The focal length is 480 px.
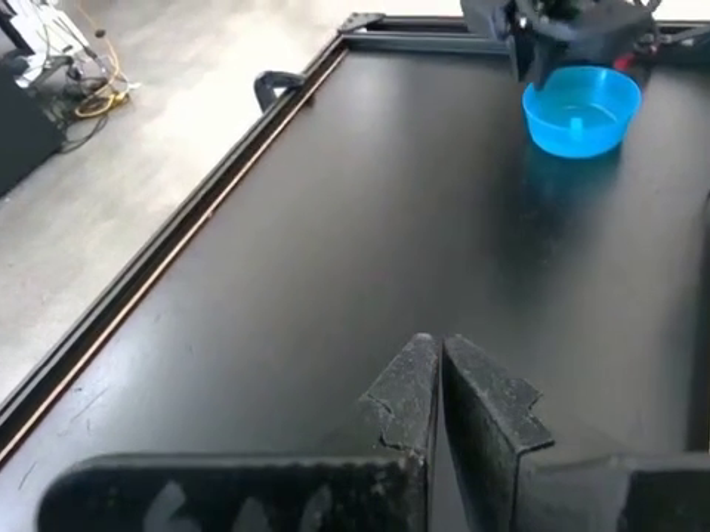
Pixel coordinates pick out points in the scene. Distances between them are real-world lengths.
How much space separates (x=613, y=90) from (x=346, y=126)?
12.84 inches

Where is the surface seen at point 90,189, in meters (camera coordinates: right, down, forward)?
(-1.380, -0.399, 2.627)

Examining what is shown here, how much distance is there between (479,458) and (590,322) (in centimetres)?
35.4

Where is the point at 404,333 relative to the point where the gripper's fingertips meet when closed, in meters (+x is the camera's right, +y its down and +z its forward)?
(0.025, 0.039, 0.312)

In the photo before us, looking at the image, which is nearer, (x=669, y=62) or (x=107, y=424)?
(x=107, y=424)

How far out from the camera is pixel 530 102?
1.685 ft

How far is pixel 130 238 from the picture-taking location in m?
2.268

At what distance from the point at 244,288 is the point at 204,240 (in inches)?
4.16

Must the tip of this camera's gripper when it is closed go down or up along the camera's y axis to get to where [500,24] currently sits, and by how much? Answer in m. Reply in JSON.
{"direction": "up", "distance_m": 0.219}

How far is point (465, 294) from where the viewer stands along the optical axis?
42.8 cm

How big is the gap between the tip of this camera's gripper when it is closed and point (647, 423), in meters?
0.297

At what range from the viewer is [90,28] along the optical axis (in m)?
3.958

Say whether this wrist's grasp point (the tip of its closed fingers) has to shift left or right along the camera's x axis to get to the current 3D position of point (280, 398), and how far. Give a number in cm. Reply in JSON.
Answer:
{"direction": "left", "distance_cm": 8.2}

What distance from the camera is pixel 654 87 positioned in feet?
1.768

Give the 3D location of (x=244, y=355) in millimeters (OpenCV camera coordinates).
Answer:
(-101, 83, 452)

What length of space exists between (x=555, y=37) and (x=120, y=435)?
20.21 inches

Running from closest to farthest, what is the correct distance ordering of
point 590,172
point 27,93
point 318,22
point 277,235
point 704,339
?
1. point 704,339
2. point 590,172
3. point 277,235
4. point 27,93
5. point 318,22

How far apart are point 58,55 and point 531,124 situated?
13.146 feet

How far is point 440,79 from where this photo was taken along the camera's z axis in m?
0.666

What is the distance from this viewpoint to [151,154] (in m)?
2.702

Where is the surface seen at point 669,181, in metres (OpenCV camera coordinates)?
(0.310, -0.084, 0.447)

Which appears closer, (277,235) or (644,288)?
(644,288)

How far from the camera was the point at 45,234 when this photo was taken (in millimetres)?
2468

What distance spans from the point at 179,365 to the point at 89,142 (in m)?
2.976

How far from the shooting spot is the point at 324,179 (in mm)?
586

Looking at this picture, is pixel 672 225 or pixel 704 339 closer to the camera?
pixel 704 339

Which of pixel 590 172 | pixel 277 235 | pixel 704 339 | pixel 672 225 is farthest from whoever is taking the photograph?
pixel 277 235
